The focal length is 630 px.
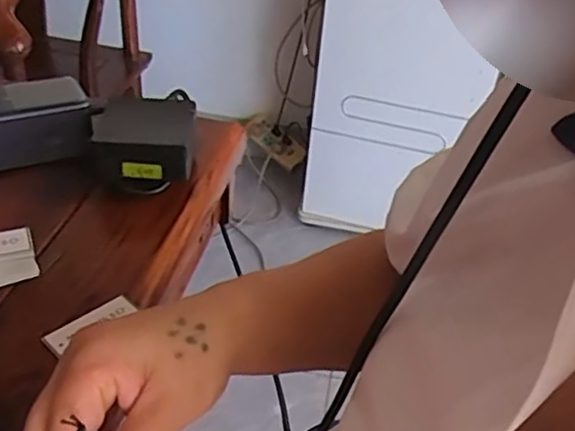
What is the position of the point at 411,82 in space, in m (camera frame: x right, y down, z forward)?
(0.276, -0.295, 1.428)

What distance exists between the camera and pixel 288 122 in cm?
184.3

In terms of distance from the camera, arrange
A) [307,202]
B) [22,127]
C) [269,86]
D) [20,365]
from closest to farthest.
1. [20,365]
2. [22,127]
3. [307,202]
4. [269,86]

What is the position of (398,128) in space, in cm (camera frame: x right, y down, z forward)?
(25.9, -20.1, 147.9)

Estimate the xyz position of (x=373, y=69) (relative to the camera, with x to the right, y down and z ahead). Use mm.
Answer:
(191, -321, 1419)

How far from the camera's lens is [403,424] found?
23.6 cm

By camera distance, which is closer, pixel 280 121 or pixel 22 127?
pixel 22 127

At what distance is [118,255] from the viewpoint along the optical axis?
1.461 ft

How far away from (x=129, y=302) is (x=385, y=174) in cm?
118.9

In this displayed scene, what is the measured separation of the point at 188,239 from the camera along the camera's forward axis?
0.479 meters

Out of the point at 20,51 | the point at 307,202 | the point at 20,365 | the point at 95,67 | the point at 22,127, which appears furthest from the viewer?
the point at 307,202

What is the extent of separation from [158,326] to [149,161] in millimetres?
230

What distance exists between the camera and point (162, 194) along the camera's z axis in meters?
0.506

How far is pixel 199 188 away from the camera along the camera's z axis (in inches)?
20.49

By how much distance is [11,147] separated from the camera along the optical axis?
50.2cm

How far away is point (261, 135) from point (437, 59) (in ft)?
1.973

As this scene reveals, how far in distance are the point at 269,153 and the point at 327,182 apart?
0.282m

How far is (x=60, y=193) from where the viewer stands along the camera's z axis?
0.488m

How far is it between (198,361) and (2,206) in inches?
9.95

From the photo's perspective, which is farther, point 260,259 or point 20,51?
point 260,259

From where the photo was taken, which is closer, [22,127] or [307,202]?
[22,127]

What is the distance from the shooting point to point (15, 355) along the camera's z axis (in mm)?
363

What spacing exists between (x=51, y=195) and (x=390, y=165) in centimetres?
112.6
